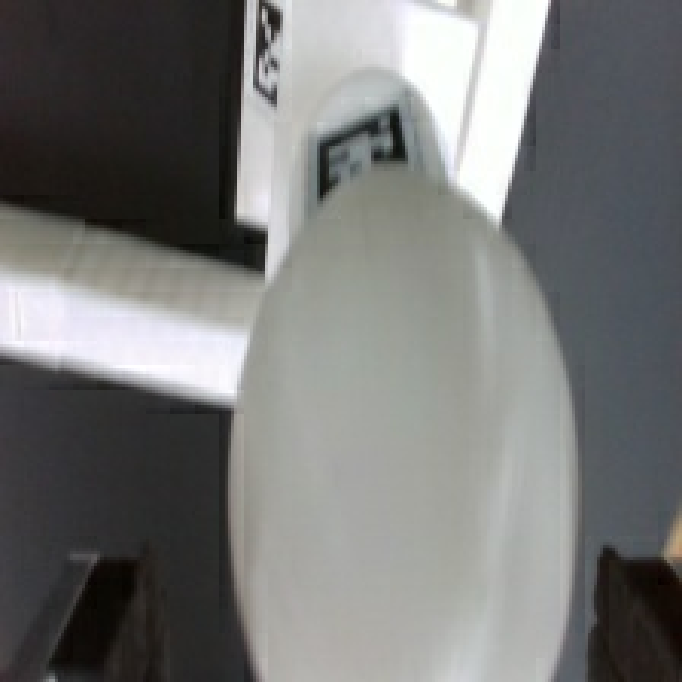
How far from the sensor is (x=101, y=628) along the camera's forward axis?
2.75 inches

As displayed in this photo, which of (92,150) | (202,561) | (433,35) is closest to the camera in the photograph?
(433,35)

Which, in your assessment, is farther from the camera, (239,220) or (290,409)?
(239,220)

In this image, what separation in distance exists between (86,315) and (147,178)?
0.04m

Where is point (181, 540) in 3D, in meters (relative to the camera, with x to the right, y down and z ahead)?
(-0.092, 0.065, 0.270)

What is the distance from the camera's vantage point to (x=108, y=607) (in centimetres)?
7.2

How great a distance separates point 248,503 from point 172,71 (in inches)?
5.91

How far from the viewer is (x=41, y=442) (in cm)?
24.6

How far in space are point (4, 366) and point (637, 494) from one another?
0.34 metres

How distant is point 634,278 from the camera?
241mm

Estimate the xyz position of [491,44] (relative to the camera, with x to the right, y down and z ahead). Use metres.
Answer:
(0.052, -0.058, 0.172)

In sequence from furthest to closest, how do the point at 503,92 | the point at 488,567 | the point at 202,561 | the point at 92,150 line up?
the point at 202,561 → the point at 92,150 → the point at 503,92 → the point at 488,567

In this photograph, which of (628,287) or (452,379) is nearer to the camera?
(452,379)

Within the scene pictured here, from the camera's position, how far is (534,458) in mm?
74

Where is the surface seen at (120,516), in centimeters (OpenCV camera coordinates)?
(-12.3, 5.5, 26.3)

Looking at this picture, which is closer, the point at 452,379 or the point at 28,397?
the point at 452,379

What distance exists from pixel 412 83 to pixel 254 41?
2.91 inches

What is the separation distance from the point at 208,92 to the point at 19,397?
0.434ft

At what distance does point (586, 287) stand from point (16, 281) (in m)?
0.25

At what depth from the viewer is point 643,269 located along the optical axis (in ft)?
0.79

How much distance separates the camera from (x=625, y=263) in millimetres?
238

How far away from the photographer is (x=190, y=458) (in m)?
0.26

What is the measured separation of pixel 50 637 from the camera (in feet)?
0.22
